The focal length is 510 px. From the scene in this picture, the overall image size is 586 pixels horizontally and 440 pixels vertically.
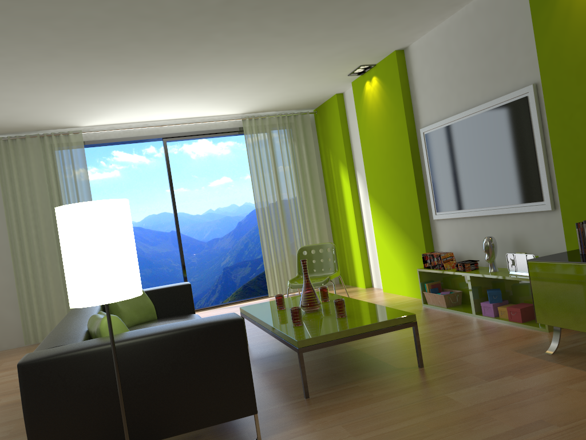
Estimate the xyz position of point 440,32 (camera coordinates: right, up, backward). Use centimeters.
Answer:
(137, 173, -468)

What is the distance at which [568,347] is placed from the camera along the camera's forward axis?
320cm

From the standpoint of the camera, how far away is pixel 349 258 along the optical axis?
7.14 m

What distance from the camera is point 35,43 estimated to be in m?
3.77

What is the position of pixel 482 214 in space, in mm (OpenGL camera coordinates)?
(1663, 48, -4449)

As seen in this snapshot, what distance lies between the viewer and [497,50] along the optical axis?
4045mm

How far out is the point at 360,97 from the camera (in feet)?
20.2

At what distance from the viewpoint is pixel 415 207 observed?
5.33m

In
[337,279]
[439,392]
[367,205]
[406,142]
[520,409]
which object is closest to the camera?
[520,409]

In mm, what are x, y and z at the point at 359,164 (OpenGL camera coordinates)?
(875, 724, -6658)

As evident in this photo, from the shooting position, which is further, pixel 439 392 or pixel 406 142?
pixel 406 142

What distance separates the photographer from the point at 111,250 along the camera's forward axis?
1.95m

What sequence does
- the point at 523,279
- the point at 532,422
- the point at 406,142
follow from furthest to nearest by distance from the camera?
the point at 406,142 → the point at 523,279 → the point at 532,422

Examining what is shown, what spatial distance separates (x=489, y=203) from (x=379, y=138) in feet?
5.99

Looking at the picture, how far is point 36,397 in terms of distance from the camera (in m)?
2.19

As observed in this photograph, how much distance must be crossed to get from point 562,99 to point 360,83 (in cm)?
299

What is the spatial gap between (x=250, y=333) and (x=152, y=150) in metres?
8.96

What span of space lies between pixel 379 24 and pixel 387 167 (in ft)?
5.71

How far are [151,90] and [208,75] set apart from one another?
0.66 metres

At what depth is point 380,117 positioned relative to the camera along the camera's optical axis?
5.75m

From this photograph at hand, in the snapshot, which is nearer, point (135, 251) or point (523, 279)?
point (135, 251)

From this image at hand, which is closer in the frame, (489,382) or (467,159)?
(489,382)

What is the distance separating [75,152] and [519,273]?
5349 mm
